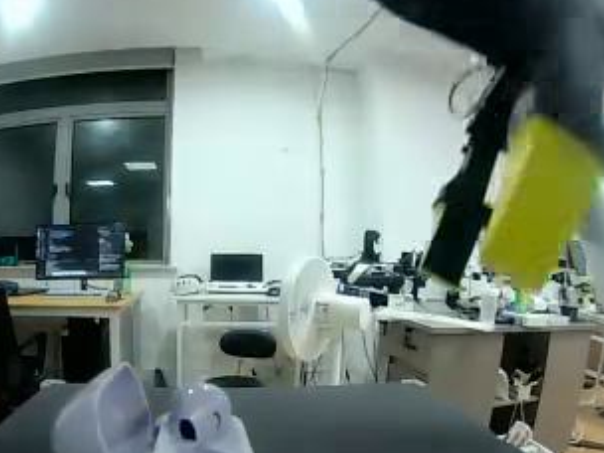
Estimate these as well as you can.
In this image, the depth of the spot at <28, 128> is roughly 2.66 m.
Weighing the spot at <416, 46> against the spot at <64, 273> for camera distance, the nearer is the spot at <64, 273>.
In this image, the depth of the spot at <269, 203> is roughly 2.81 m.
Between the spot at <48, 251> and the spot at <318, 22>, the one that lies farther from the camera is the spot at <318, 22>.
